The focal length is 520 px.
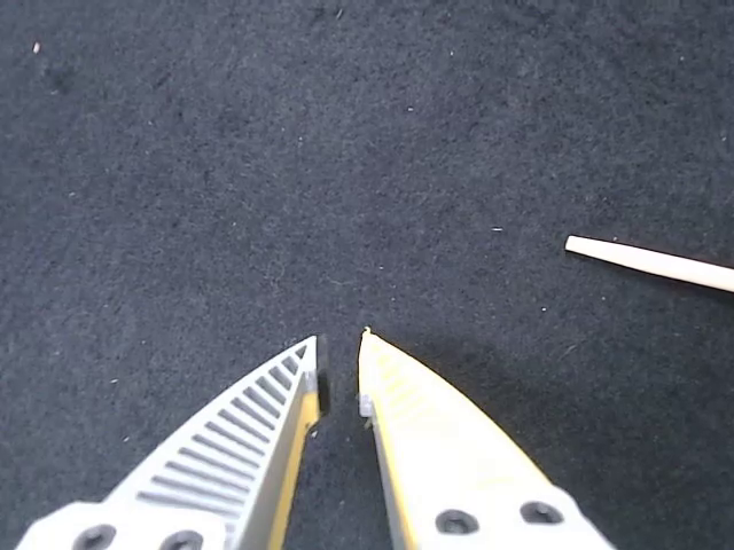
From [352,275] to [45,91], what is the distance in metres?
0.109

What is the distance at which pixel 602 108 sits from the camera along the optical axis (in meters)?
0.147

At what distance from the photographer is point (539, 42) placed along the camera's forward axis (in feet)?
0.496

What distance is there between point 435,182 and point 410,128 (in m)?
0.017

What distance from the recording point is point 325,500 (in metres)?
0.138

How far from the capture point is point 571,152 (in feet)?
0.480

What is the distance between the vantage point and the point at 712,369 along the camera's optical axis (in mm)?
136

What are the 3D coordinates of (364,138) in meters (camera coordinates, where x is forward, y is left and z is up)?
(0.150, -0.003, 0.037)

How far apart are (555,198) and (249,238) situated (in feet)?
0.283

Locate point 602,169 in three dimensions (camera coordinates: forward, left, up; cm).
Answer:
(14.5, -6.9, 2.7)

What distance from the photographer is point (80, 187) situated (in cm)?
15.3

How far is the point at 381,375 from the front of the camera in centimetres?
11.3

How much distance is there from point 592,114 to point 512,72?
0.025 m

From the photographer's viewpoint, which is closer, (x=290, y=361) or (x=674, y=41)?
(x=290, y=361)

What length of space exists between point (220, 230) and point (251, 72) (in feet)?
0.158

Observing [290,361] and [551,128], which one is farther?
[551,128]

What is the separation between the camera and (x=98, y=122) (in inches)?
6.12

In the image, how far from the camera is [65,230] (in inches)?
5.98

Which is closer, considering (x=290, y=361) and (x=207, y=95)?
(x=290, y=361)

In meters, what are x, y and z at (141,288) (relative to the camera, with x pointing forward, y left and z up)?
(0.149, 0.060, -0.006)
